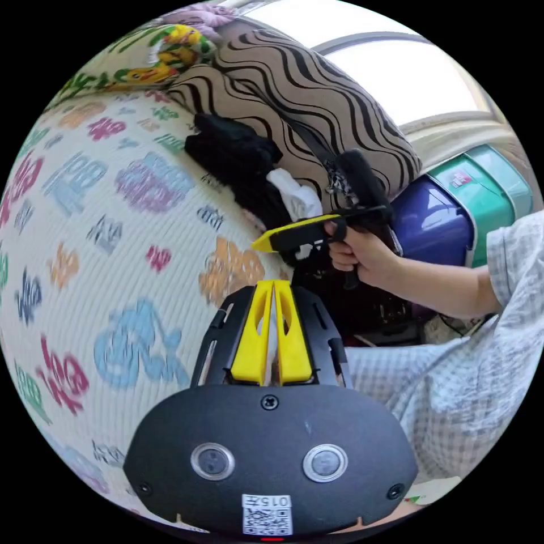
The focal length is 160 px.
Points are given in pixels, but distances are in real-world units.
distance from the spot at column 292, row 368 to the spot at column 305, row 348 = 1.3 cm
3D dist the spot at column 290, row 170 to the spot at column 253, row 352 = 76.8 cm
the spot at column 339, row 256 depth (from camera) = 21.7 cm
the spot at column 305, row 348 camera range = 7.1 cm
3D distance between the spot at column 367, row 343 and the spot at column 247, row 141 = 119.3 cm
